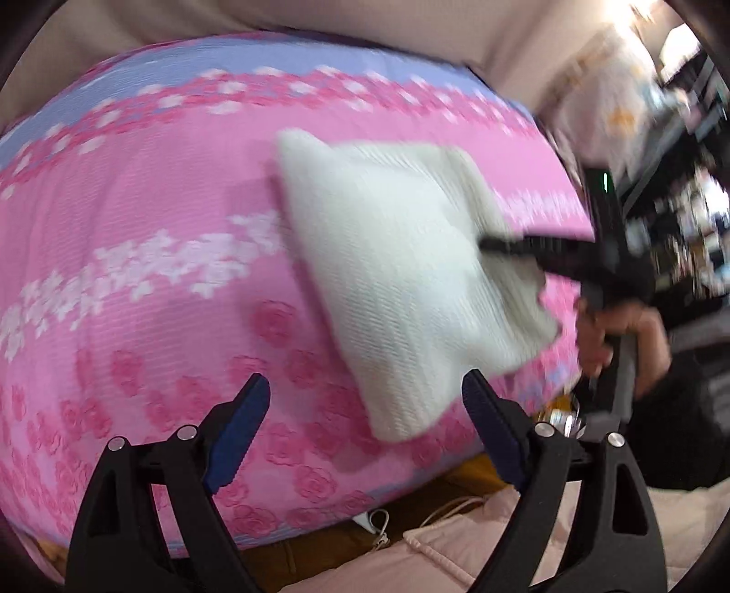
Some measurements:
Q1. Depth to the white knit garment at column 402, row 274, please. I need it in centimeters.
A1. 19.4

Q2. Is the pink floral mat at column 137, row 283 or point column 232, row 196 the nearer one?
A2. pink floral mat at column 137, row 283

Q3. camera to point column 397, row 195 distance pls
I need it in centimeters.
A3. 21.8

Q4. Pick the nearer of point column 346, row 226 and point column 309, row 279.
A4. point column 346, row 226

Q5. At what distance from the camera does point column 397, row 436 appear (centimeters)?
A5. 18.0

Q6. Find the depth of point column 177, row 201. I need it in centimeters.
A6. 21.0

